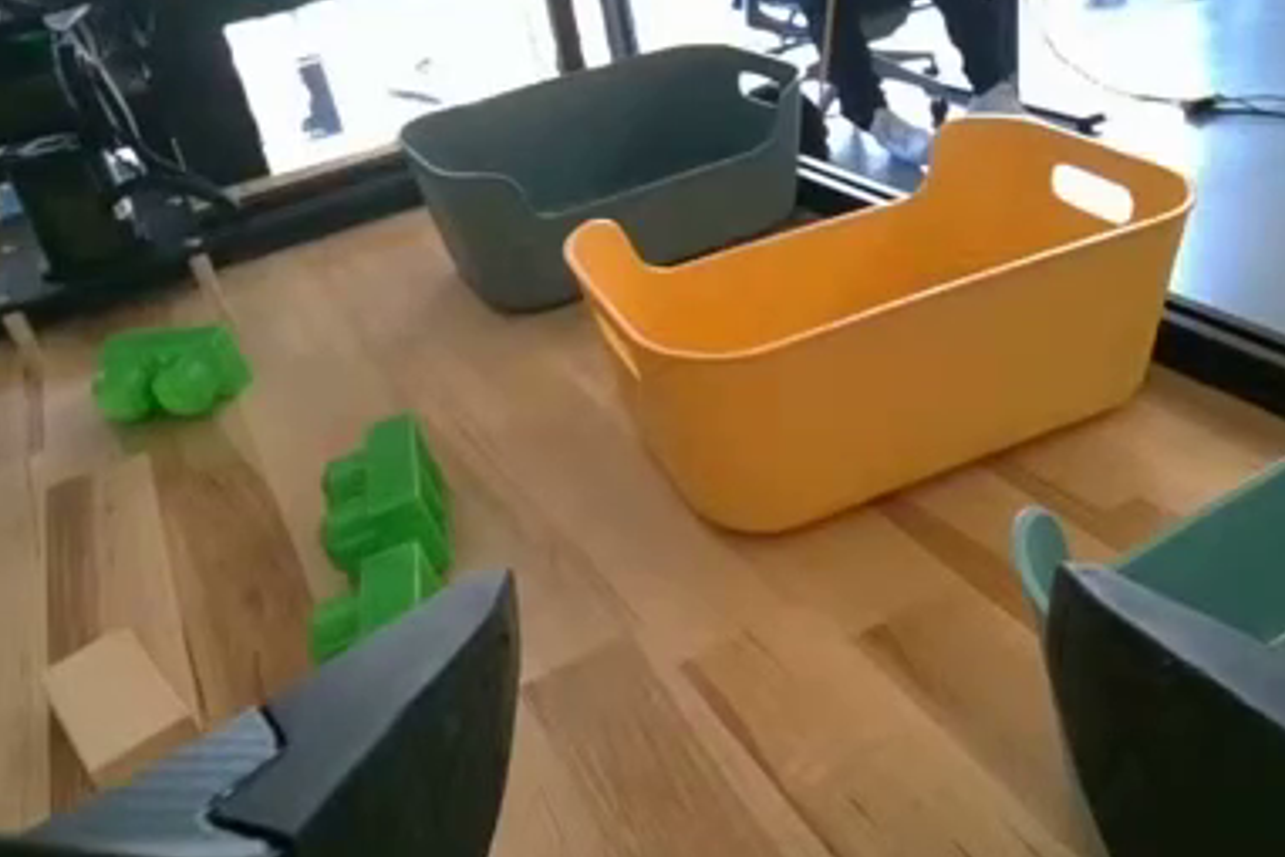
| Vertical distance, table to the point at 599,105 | 59 mm. |
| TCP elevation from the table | 155 mm. |
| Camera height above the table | 228 mm. |
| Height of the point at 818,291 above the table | 25 mm. |
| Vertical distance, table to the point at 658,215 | 36 mm. |
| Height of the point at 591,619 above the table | 0 mm. |
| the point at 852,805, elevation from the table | 0 mm. |
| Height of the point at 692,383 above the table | 68 mm. |
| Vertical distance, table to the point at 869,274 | 25 mm. |
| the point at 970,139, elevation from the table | 72 mm. |
